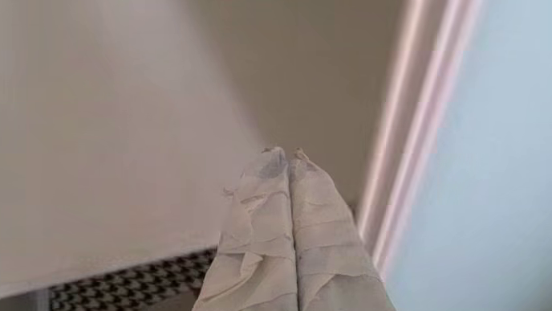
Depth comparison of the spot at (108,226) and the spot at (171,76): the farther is the spot at (171,76).
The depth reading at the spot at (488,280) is 19.0 inches.
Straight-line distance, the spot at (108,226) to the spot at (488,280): 13.7 inches.
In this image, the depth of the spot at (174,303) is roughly 29.2 inches.
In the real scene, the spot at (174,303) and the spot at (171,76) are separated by 13.3 inches, point to point.
